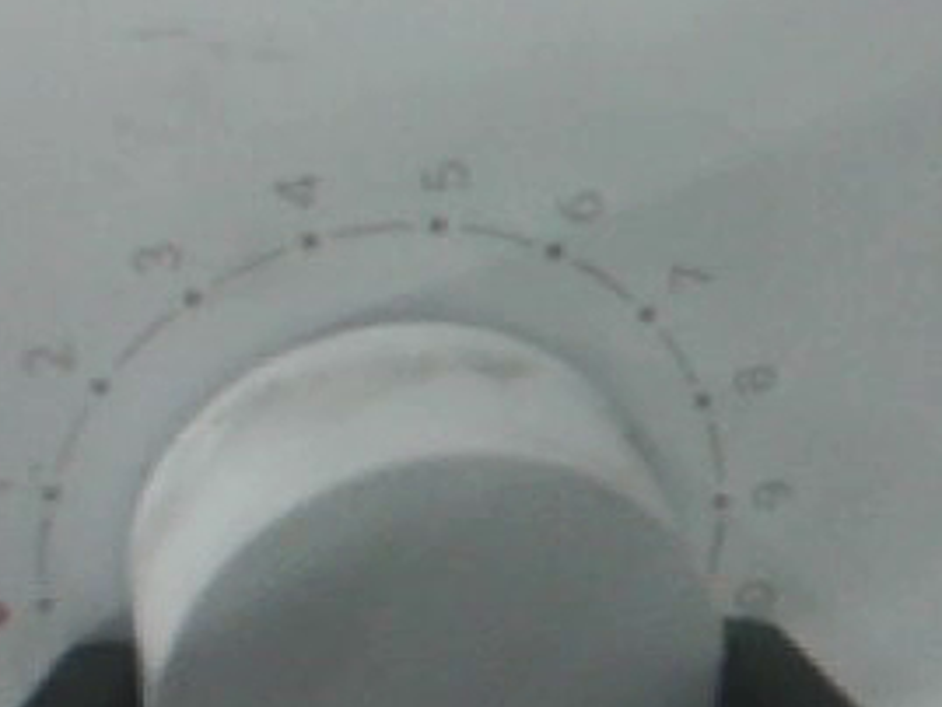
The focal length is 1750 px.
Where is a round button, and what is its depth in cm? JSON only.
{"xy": [428, 631], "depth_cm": 10.6}
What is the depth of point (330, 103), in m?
0.108
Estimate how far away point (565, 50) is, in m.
0.109
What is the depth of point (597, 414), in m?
0.112
